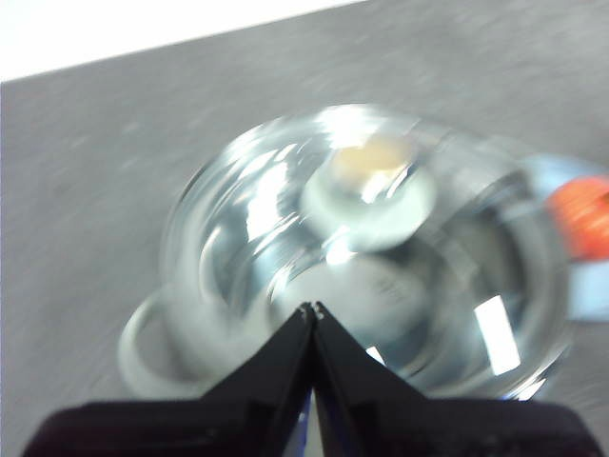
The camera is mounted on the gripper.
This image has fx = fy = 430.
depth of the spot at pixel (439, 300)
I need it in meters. 0.352
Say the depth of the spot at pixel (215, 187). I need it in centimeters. 30.9
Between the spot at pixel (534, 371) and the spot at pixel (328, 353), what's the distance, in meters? 0.175
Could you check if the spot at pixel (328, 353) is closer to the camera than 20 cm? Yes.
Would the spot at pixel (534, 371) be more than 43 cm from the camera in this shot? No.
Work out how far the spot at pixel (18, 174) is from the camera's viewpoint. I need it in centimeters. 51.2
